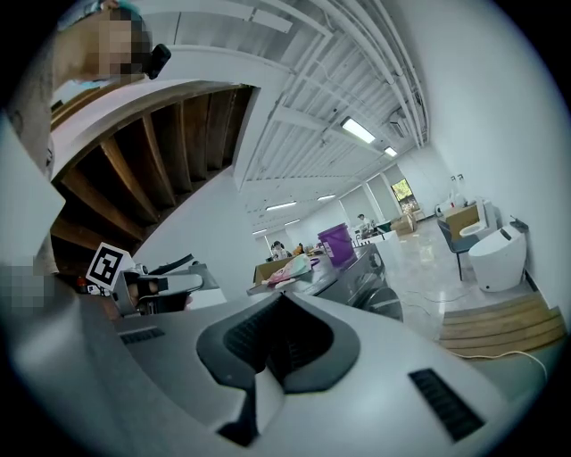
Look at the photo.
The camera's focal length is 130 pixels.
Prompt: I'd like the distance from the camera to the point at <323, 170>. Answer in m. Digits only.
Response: 3.59

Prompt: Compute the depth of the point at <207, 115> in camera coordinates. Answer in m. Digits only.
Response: 0.84

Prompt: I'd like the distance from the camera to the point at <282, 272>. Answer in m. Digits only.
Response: 0.71

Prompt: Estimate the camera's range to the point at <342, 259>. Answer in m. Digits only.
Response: 0.62

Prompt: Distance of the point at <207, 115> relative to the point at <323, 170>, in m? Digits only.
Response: 3.34

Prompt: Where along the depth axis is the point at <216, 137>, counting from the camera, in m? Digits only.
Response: 1.23

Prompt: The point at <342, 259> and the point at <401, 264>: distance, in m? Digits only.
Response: 2.64

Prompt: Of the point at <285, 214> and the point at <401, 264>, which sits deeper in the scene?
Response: point at <285, 214>

